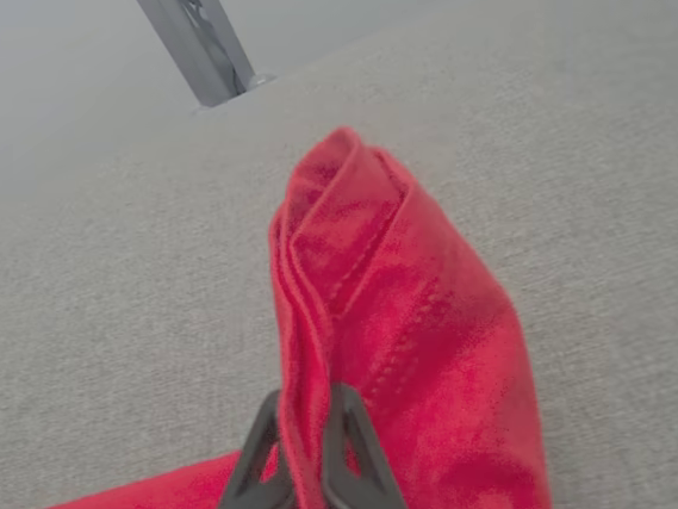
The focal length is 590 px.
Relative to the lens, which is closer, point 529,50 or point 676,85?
point 676,85

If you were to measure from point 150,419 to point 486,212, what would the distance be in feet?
0.472

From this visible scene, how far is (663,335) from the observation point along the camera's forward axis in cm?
17.2

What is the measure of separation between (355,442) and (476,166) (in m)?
0.180

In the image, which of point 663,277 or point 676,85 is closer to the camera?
point 663,277

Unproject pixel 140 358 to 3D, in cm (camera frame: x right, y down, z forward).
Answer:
(-8.0, 4.1, 22.8)

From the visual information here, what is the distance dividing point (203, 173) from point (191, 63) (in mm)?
382

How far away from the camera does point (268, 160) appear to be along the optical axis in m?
0.303

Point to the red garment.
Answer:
(430, 351)

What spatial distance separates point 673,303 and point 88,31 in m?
0.609

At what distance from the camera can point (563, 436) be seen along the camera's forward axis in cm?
15.9

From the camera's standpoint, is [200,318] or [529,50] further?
[529,50]

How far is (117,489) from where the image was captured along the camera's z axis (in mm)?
179

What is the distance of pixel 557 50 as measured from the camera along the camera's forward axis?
28.8 cm

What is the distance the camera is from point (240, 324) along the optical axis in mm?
221

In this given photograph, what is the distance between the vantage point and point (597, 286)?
0.619ft

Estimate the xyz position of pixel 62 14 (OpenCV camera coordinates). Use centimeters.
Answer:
(-27.3, -23.3, 60.3)

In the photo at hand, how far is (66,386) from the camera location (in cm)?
23.1
